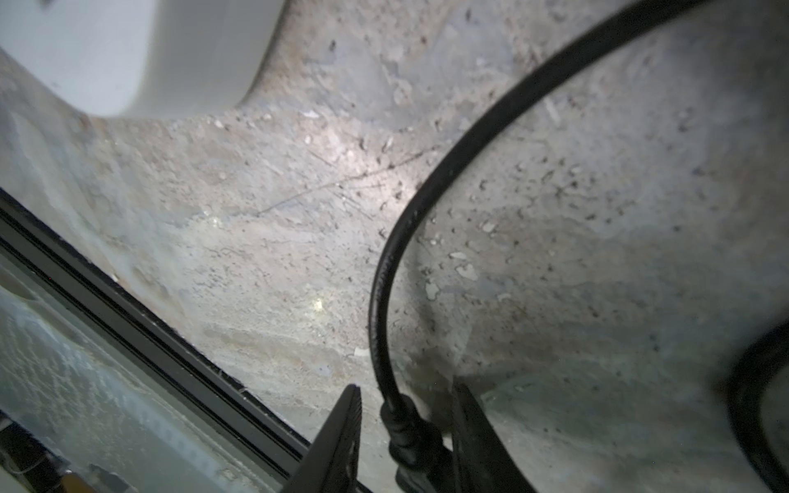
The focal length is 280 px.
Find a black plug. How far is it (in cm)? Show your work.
Position in the image: (420, 454)
Edges: (389, 452), (442, 440)
Apparent span = sqrt((442 - 389)**2 + (452 - 440)**2) = 54 px
True span ~ 1.7 cm
Depth = focal length * true span / apparent span = 280 * 1.7 / 54 = 8.8 cm
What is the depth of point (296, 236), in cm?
9.2
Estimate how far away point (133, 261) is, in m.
0.130
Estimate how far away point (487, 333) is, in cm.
8.2
